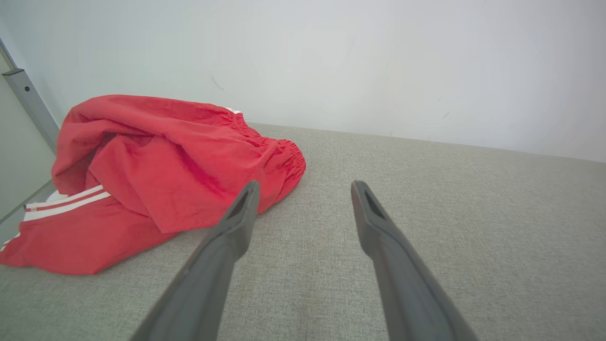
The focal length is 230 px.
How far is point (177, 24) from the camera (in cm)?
47.6
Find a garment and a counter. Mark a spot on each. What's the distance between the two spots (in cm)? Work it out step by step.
Garment: pixel (165, 166), depth: about 18.7 cm
Counter: pixel (473, 237), depth: about 23.5 cm
Difference in the image plane: about 29.9 cm
Depth difference = 23.5 - 18.7 = 4.8 cm
Distance = sqrt(difference in the image plane^2 + depth difference^2) = sqrt(29.9^2 + 4.8^2) = 30.3 cm
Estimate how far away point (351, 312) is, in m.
0.177
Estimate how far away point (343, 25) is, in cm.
45.4
